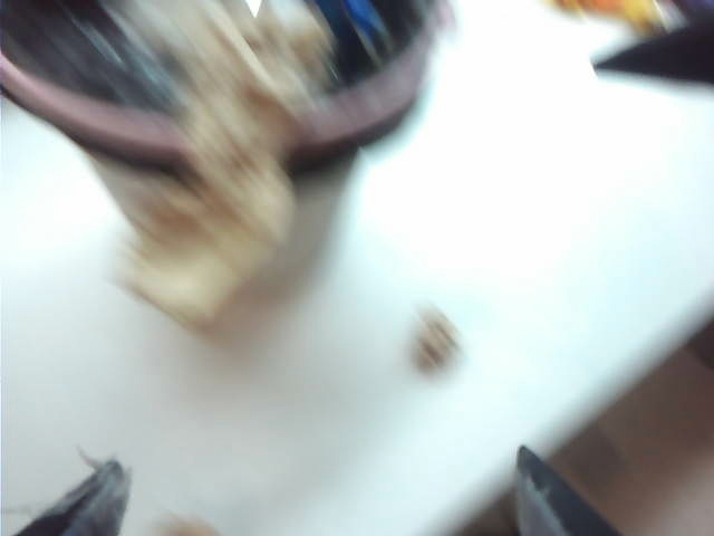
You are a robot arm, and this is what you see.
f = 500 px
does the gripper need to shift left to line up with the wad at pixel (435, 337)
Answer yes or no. No
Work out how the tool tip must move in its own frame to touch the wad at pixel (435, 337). Right by 0.070 m; down by 0.203 m; forward by 0.314 m
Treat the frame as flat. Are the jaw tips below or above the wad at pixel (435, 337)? Below
